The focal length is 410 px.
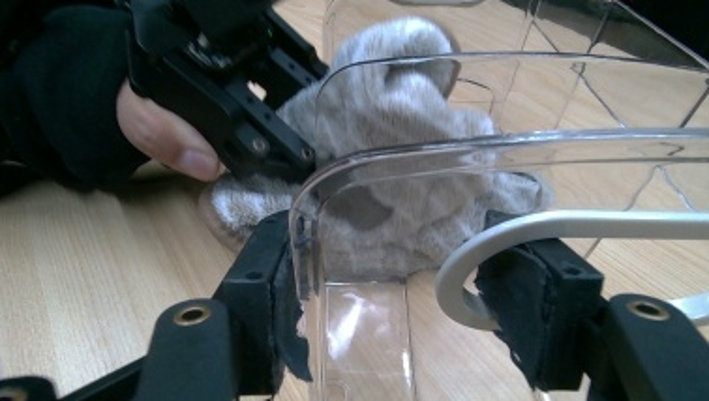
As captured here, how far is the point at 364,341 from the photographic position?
0.646 feet

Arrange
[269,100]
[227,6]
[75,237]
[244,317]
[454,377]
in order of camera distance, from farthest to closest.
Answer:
[75,237], [269,100], [454,377], [227,6], [244,317]

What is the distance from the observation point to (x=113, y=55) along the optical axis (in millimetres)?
183

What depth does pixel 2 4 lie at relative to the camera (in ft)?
0.642

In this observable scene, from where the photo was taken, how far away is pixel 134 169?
0.217 m

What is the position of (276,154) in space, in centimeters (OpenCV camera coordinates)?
(-3.4, -2.0, 17.9)

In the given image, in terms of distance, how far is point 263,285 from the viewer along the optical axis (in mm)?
69

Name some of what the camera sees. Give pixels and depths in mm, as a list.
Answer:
- sock (392,105): 162 mm

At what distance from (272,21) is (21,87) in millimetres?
125

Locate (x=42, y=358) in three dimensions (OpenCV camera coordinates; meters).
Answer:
(-0.144, 0.073, 0.186)

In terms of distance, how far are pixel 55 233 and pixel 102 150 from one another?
0.268 ft

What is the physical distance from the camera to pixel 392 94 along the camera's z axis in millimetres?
163

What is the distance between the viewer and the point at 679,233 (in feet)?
0.257

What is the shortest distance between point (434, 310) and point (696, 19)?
1.868 metres

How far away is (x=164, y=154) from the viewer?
17.6 centimetres

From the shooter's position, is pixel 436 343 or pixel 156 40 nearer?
pixel 156 40

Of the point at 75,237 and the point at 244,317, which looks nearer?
the point at 244,317

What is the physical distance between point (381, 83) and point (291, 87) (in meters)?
0.057
